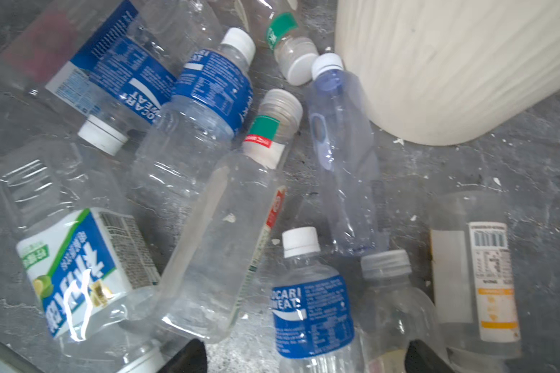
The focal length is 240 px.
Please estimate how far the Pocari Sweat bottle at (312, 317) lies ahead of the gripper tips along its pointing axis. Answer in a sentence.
In the gripper's forward direction, the gap from the tips to the Pocari Sweat bottle at (312, 317) measures 0.06 metres.
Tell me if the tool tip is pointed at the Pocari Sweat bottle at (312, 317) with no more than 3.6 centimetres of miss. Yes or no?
No.
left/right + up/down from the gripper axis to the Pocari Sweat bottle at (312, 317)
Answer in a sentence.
The sideways and vertical offset from the gripper's axis to the Pocari Sweat bottle at (312, 317) is 0.01 metres to the right and 0.05 metres down.
